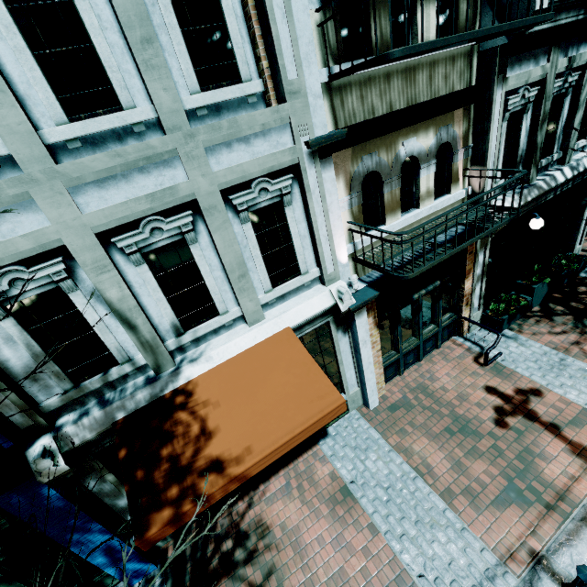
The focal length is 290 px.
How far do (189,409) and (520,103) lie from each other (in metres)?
8.80

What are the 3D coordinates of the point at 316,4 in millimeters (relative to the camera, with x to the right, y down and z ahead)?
(315, -3892, 3947)

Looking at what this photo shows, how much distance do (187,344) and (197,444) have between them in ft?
4.95

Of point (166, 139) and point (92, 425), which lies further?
point (92, 425)

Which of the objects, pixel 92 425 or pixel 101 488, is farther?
pixel 101 488

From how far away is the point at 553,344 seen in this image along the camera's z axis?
7715 mm

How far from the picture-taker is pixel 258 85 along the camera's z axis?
13.6 ft

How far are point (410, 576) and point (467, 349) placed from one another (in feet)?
17.9

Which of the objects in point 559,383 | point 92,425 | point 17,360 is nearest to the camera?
point 17,360

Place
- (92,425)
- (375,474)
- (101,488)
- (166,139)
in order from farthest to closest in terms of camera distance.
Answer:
1. (375,474)
2. (101,488)
3. (92,425)
4. (166,139)

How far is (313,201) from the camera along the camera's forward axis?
4.76m

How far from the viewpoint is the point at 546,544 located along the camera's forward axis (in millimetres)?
4695

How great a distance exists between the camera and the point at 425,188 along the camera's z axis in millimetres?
6184

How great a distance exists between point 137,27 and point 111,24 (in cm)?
31

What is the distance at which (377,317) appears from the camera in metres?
6.70

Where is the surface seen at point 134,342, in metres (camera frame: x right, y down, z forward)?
(-2.27, 0.70, 4.18)

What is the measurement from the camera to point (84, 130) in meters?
3.44

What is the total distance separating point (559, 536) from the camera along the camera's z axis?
4.70 m

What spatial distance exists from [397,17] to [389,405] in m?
7.76

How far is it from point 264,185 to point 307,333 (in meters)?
2.89

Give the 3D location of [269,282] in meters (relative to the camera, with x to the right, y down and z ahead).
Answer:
(-0.42, -0.18, 5.09)

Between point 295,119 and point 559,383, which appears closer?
point 295,119

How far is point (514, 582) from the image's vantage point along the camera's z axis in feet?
14.5
